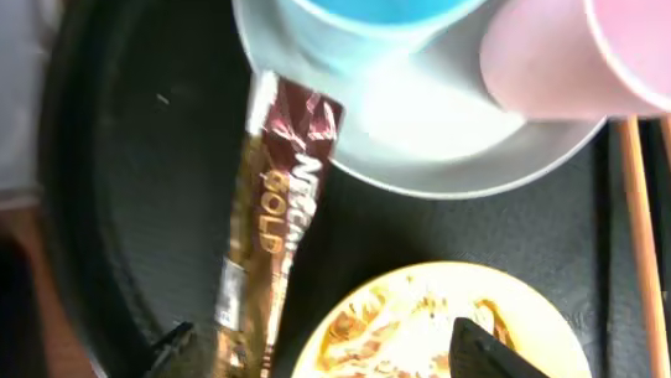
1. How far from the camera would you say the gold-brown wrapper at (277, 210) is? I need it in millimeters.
153mm
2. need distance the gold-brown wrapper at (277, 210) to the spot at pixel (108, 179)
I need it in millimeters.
92mm
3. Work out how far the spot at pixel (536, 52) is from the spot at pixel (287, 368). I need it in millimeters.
170mm
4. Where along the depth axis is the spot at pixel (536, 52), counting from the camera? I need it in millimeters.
139mm
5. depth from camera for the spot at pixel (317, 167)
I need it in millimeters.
158mm
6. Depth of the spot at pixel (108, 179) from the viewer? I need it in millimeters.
186mm
